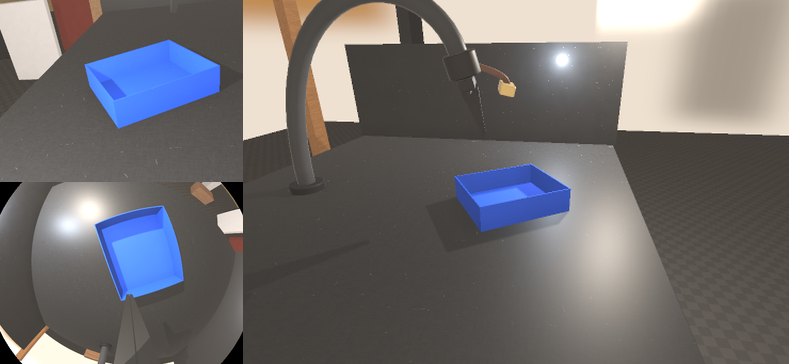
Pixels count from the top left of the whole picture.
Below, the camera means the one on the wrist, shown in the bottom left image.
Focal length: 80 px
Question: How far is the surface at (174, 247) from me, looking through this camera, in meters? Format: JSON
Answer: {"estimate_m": 0.203}

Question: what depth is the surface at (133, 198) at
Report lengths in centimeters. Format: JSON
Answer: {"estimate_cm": 20.7}

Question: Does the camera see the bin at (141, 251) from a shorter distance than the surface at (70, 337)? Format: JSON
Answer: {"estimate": true}

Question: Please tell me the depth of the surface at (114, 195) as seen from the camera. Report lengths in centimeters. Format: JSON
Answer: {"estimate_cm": 20.7}

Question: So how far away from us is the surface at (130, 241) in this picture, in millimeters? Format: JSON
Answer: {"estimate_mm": 244}

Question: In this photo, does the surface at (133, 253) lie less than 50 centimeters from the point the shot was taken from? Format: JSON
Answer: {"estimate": true}

